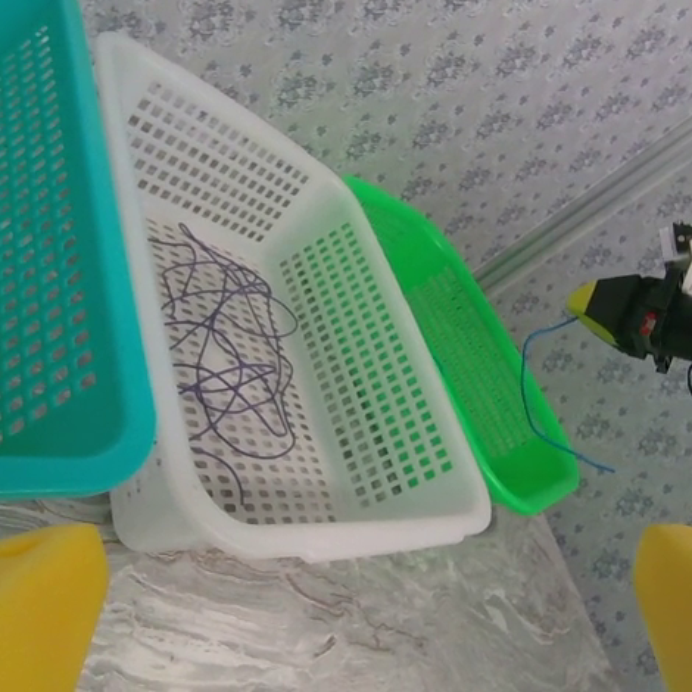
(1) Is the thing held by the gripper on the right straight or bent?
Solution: The blue strand held by that gripper is bent.
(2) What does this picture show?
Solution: Teal, white and green plastic baskets stand on a marbled surface by a floral wall, with dark strings in the white one and a robot gripper holding a blue strand on the right.
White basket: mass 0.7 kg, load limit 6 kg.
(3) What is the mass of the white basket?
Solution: 0.7 kg
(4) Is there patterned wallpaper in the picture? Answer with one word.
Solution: Yes
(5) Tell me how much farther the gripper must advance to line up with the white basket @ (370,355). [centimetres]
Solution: 35.8
